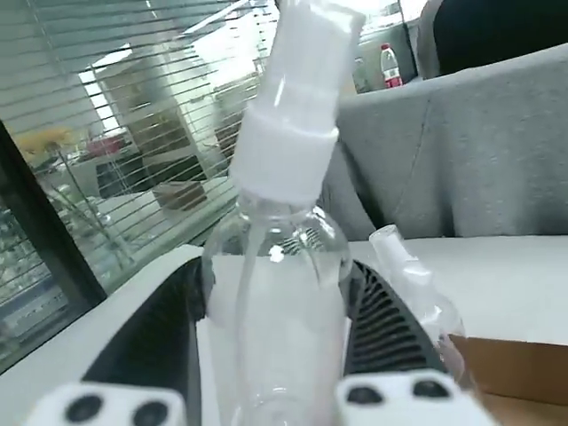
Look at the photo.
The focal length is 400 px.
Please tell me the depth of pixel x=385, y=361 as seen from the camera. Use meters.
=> Around 0.087 m.
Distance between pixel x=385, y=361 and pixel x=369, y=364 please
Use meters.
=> Around 0.004 m.
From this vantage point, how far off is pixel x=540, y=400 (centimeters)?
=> Around 27.1 cm.
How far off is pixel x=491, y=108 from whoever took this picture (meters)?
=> Around 0.401 m.
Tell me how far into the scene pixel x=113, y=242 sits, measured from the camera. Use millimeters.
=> Around 776 mm.
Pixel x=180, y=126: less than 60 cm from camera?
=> Nope.
